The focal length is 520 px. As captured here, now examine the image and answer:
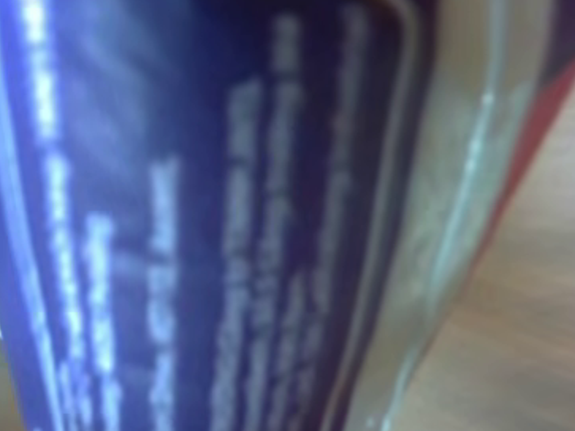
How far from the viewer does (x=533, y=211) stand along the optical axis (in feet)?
0.937

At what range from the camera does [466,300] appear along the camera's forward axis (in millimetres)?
295

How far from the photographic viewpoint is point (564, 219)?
281 mm

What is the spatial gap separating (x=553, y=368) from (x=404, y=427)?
82 mm

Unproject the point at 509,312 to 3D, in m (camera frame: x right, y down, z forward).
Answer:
(0.112, 0.049, 0.287)

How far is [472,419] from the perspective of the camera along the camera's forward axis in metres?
0.290

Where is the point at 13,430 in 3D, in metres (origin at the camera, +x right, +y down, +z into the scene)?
(-0.238, 0.188, 0.423)

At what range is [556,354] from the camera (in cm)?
27.8

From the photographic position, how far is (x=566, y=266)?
0.279 meters

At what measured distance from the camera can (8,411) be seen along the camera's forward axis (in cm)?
42.6

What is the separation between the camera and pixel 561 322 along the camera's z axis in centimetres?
27.8

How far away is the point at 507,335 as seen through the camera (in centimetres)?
28.7

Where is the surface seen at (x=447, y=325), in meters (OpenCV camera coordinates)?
(0.084, 0.059, 0.297)
